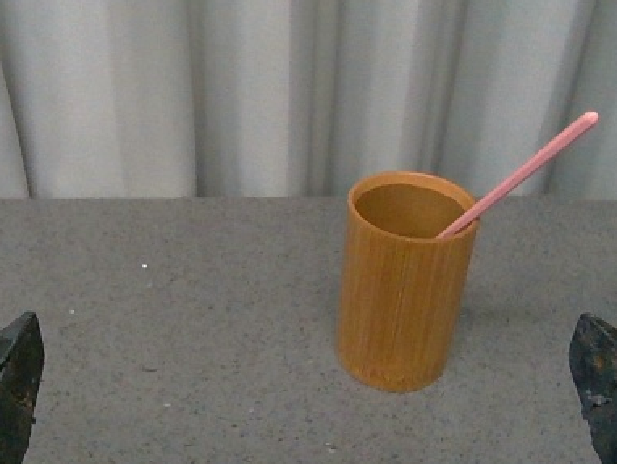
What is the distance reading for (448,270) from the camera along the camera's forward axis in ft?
1.311

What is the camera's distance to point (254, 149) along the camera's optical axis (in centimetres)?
63.5

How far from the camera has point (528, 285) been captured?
1.840 ft

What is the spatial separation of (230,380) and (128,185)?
0.259 metres

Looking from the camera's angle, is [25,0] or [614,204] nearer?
[25,0]

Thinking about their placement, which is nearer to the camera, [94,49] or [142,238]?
[94,49]

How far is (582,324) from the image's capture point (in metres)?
0.106

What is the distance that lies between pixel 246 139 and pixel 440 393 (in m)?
0.306

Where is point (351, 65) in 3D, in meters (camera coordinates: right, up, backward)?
(0.041, 0.162, -0.621)

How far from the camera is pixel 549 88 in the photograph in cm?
61.6

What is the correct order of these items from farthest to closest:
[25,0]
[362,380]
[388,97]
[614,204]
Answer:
[614,204]
[388,97]
[25,0]
[362,380]

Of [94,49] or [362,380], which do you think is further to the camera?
[94,49]

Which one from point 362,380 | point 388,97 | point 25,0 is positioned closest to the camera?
point 362,380

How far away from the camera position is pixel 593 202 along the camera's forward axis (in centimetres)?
67.3

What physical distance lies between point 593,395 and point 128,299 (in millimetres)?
451

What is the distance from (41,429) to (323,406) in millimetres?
185

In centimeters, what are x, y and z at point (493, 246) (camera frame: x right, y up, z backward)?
(16.6, -1.2, -60.5)

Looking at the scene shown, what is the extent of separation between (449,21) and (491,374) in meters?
0.326

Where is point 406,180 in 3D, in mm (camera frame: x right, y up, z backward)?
(66, 36, -446)

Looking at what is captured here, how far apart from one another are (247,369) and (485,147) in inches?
14.13

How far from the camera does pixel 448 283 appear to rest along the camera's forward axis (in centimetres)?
40.7

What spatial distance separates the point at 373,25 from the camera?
592 mm

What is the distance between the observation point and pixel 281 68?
578 mm
